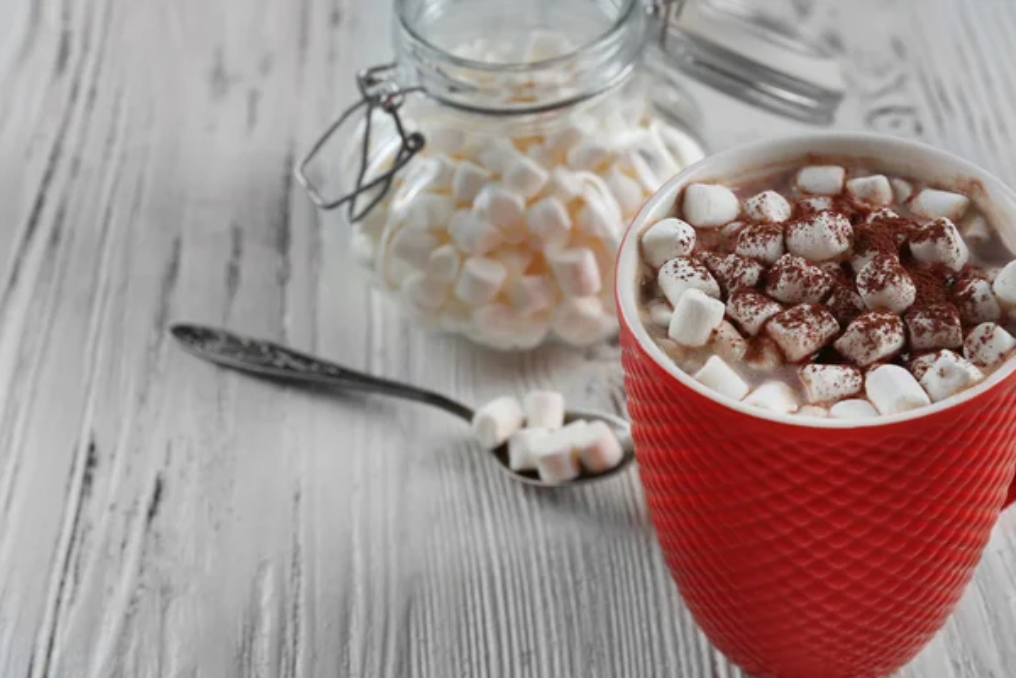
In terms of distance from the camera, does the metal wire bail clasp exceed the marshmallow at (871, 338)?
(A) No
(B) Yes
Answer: (B) Yes
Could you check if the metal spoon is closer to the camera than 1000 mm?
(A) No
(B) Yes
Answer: (B) Yes
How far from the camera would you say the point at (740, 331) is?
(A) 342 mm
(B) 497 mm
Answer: (B) 497 mm
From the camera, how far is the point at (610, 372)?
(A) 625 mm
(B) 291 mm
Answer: (A) 625 mm
